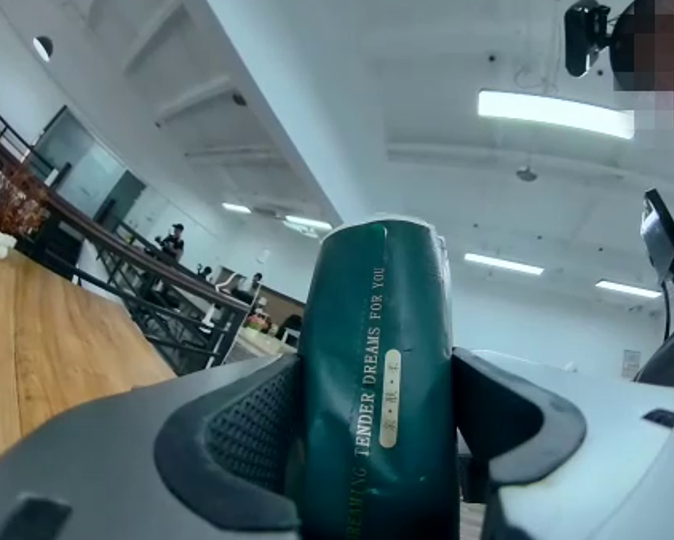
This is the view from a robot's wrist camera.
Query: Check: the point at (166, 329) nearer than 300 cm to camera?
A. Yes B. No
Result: A
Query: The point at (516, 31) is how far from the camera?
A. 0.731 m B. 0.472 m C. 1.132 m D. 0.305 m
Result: C
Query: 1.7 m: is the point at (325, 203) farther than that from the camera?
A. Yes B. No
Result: A
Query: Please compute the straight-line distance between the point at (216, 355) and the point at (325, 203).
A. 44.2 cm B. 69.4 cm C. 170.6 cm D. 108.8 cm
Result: C
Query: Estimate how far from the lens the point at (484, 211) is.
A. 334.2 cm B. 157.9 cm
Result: A
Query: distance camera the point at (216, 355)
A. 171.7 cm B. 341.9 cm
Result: A
